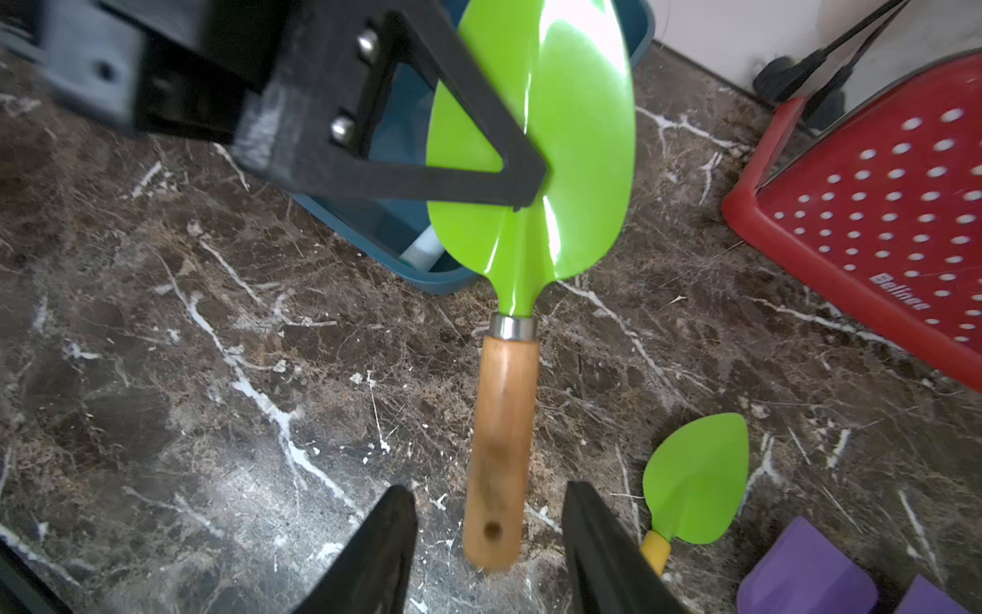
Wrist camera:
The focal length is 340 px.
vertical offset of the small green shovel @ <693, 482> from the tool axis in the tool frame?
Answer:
0.154 metres down
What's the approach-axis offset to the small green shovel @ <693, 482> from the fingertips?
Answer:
0.126 metres
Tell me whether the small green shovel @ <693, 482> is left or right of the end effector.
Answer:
right
